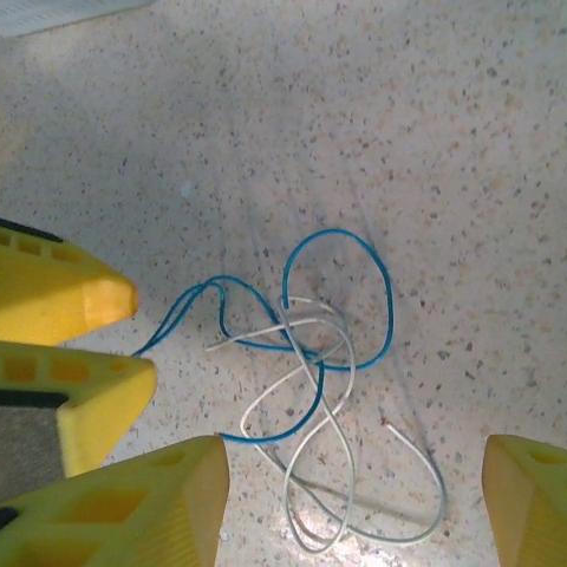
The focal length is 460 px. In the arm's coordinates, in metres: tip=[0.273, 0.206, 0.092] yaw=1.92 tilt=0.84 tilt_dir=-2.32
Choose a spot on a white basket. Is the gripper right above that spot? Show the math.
White basket: pixel (8, 18)
Going straight down, the gripper lands at: (459, 439)
Gap right in the picture ~ -0.304 m
Gap up in the picture ~ 0.295 m
Picture right, in the arm's axes = (cos(yaw), sin(yaw)) = (cos(1.92), sin(1.92)) = (-0.342, 0.940)
Picture up, in the arm's axes = (-sin(yaw), cos(yaw)) = (-0.940, -0.342)
Move = gap right * picture right + gap up * picture up = -0.304 * (-0.342, 0.940) + 0.295 * (-0.940, -0.342) = (-0.173, -0.387) m
New position = tip + move = (0.273, 0.206) + (-0.173, -0.387) = (0.100, -0.181) m
Length of the move = sqrt((-0.173)**2 + (-0.387)**2) = 0.424 m
Lined up (within 0.02 m)? 0.424 >= 0.02, so no
